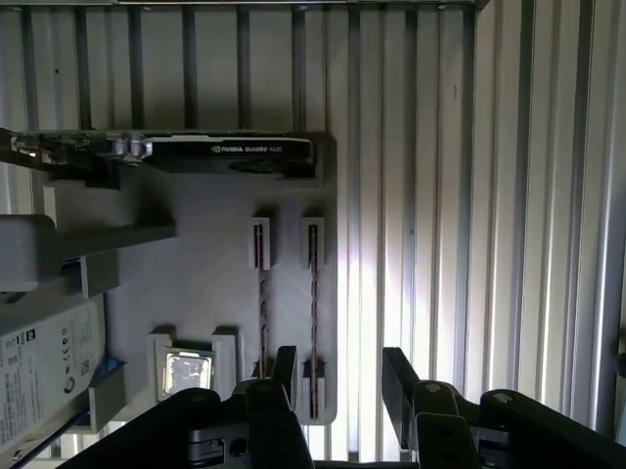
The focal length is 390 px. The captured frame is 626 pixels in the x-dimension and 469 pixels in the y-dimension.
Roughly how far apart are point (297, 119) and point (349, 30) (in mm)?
71

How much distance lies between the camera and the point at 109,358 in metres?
0.289

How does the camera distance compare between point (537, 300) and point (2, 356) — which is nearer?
point (2, 356)

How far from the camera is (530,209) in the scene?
0.277 metres

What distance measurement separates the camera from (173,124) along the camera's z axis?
0.906ft

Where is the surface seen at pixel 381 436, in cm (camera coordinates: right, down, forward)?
(5.3, 15.3, 29.7)

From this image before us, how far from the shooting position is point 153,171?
274mm

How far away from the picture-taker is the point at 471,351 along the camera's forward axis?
288 mm

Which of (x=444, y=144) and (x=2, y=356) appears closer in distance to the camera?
(x=2, y=356)

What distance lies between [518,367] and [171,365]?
0.258 m

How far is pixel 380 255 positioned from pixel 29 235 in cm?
20.9

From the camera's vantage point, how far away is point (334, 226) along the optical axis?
0.278 meters

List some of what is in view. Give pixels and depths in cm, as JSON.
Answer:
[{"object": "grey parts holder", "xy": [216, 283], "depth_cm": 28.1}, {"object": "processor chip", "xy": [187, 371], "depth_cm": 27.7}]

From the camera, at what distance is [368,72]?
0.884ft

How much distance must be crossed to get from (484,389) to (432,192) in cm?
15.4

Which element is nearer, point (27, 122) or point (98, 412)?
point (98, 412)

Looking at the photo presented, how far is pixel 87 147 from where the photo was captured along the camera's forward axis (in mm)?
212

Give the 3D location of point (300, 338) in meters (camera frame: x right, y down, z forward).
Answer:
(-0.009, 0.073, 0.284)
